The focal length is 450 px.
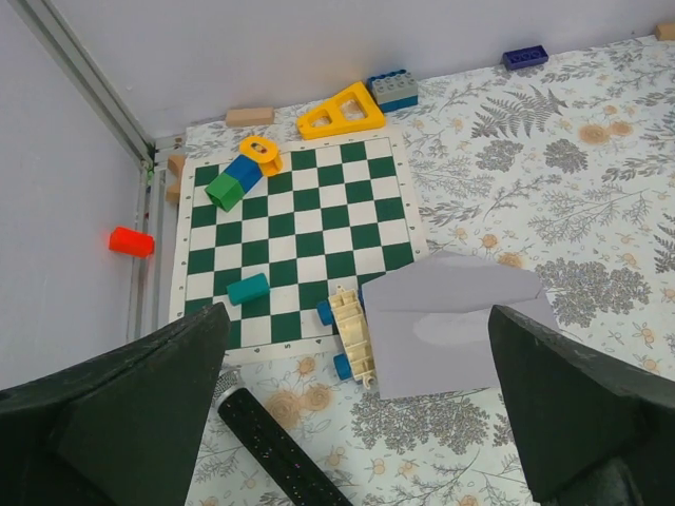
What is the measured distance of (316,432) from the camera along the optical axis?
19.00 inches

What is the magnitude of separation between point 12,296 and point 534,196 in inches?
23.56

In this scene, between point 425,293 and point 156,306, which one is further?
point 156,306

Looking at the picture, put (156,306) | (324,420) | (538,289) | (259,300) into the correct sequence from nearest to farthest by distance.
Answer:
(324,420), (538,289), (259,300), (156,306)

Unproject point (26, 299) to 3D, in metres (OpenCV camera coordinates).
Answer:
(-0.304, 0.046, 0.456)

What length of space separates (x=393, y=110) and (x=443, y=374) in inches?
16.80

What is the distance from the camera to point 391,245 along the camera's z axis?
0.58 meters

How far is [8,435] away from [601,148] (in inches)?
27.96

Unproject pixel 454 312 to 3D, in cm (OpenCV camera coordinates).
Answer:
(12.9, 6.6, 49.2)

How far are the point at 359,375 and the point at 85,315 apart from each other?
332 mm

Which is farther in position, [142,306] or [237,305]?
[142,306]

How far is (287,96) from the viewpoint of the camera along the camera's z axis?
28.90 inches

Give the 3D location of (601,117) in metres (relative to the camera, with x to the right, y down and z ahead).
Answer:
(0.386, -0.198, 0.640)

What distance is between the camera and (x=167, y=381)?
0.349ft

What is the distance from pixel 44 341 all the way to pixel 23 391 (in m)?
0.46

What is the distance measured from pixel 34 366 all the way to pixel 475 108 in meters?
0.65

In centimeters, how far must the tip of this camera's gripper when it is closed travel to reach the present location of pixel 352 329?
35.1

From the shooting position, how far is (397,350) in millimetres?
460

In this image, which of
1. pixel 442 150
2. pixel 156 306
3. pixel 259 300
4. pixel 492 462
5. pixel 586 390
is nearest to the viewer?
pixel 586 390

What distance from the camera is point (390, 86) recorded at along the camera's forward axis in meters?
0.68

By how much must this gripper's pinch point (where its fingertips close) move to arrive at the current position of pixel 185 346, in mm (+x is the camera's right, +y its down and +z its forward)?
(-44, 3, -32)

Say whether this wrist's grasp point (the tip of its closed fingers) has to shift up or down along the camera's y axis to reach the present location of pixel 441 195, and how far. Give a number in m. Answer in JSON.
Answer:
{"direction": "up", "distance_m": 0.098}

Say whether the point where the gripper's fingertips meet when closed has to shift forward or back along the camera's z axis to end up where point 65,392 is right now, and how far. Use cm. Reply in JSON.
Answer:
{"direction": "back", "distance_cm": 7.1}

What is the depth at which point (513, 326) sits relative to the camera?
0.12 meters

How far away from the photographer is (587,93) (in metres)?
0.67

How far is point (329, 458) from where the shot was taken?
0.47 meters

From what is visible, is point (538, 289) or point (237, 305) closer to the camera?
point (538, 289)
